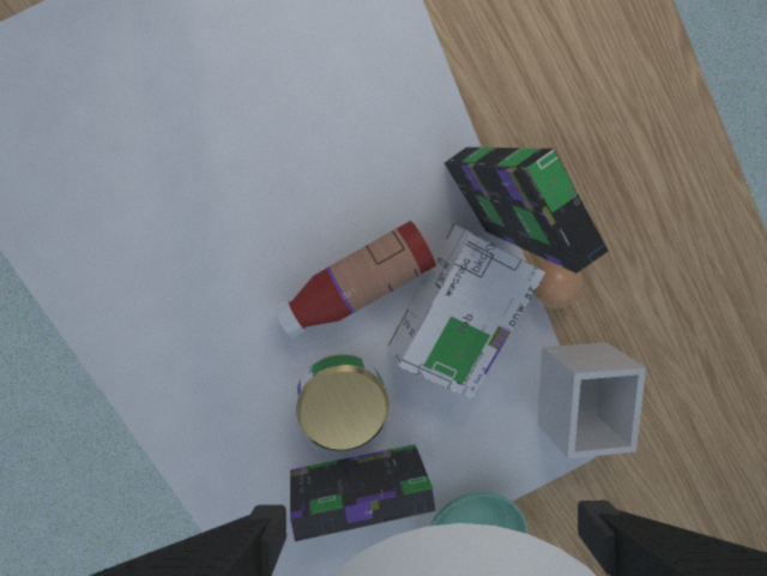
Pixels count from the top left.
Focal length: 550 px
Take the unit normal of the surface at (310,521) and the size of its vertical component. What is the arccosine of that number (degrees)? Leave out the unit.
1
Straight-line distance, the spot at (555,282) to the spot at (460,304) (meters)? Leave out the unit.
0.092
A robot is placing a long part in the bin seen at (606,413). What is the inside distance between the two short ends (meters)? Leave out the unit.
0.073
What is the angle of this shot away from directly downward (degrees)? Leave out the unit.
17
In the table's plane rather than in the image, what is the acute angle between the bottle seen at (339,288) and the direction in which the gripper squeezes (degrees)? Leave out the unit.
27
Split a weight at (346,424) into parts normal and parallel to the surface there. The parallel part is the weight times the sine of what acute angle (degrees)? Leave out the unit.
0
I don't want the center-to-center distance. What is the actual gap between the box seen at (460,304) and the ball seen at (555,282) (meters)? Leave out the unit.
0.010
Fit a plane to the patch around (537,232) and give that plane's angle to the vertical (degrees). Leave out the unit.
0
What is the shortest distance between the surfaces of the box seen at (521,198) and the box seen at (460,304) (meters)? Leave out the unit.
0.007
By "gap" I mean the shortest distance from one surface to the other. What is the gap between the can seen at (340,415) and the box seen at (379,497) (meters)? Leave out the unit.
0.027
